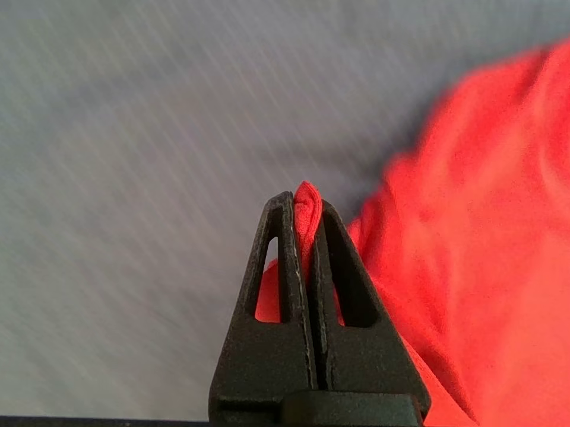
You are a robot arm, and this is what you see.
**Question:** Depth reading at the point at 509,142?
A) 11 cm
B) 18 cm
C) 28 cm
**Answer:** B)

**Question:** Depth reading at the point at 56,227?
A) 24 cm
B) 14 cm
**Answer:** B)

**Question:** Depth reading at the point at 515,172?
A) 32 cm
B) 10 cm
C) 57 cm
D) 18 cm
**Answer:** D)

